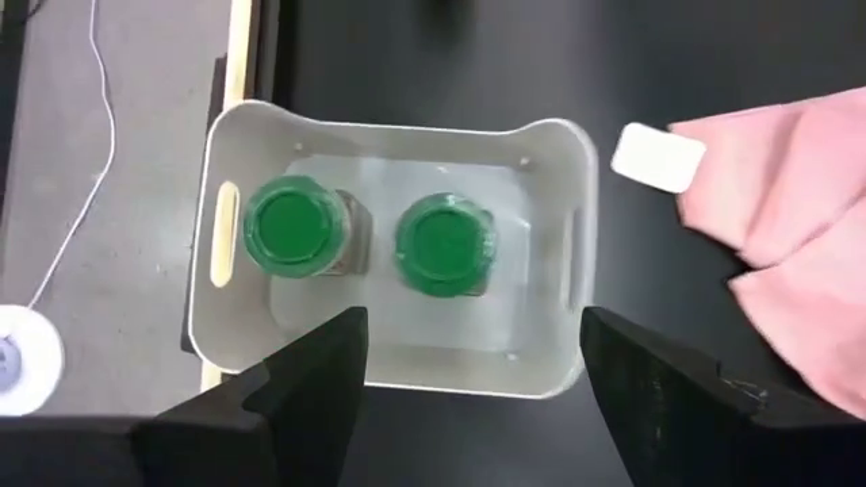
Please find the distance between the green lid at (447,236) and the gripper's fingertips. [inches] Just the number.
3.1

